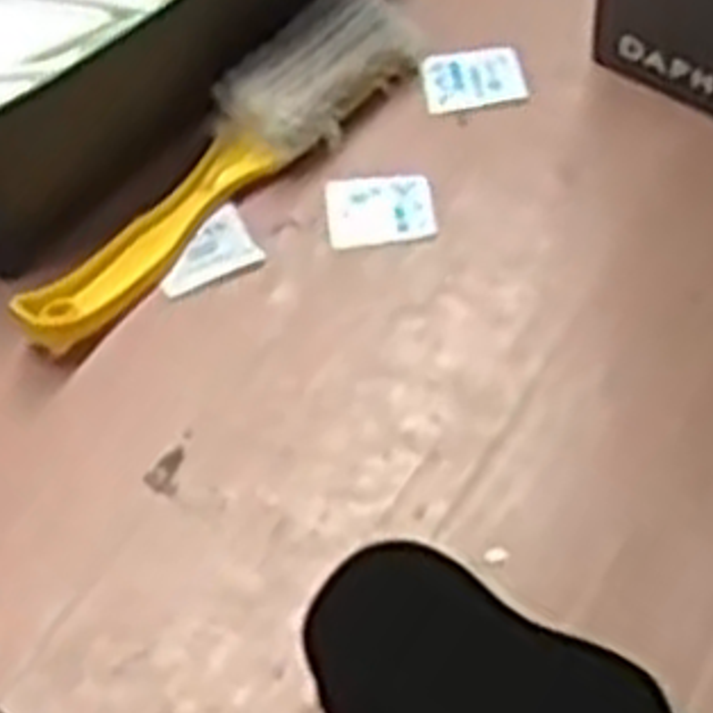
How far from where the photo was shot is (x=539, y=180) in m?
0.72

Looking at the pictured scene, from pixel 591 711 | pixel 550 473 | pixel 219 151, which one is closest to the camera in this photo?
pixel 591 711

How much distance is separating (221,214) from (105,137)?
62 millimetres

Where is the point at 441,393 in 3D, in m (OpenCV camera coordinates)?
(0.034, 0.014, 0.675)

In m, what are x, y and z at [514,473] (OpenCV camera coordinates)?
(0.060, 0.044, 0.654)

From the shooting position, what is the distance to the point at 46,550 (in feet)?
2.10

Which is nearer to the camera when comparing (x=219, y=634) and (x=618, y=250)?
(x=219, y=634)

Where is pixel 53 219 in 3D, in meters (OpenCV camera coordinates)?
(-0.128, -0.058, 0.699)

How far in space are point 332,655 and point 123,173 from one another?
24.0 centimetres

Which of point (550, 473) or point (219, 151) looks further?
point (219, 151)

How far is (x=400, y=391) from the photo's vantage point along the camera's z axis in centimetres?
67.8

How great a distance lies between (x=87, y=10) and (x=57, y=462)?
0.750 ft

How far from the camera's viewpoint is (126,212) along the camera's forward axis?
0.72m

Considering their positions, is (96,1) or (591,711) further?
(96,1)

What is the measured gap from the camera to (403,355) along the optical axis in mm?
685

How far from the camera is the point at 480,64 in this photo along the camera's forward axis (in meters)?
0.77

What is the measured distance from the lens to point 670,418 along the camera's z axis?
0.67m

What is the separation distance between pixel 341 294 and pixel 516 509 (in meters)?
0.12

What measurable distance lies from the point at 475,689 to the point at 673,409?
15.9 cm

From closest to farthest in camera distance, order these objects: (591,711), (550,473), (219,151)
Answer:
(591,711) → (550,473) → (219,151)

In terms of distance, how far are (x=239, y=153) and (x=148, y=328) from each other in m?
0.09

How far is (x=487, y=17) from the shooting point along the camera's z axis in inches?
31.62

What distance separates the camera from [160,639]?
0.62 m
